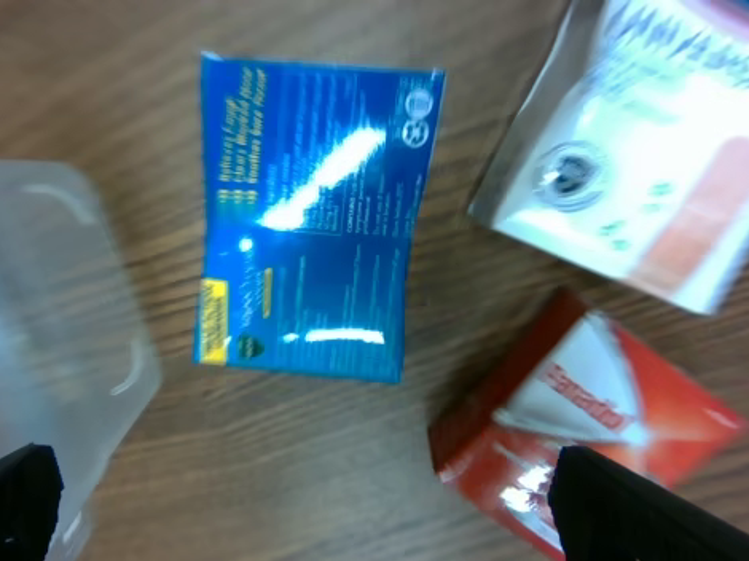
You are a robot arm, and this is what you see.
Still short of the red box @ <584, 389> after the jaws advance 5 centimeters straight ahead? Yes.
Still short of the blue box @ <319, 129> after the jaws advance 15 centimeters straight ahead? No.
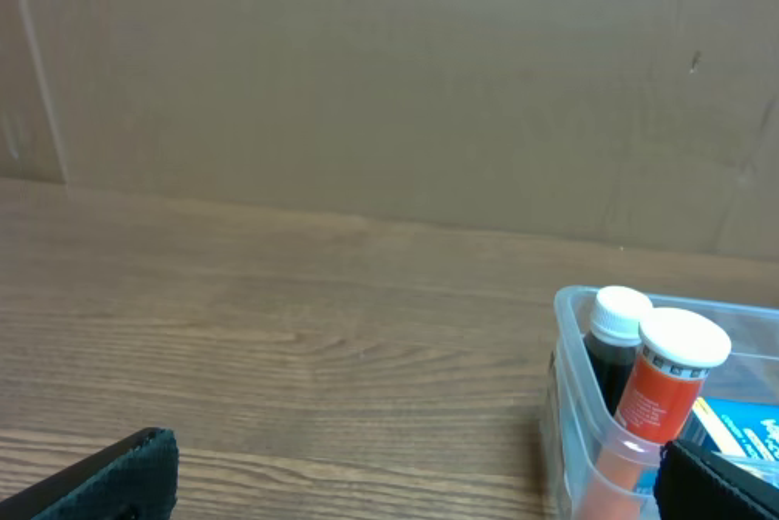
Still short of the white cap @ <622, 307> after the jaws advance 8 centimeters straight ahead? Yes.
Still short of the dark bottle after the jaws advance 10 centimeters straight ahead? Yes.
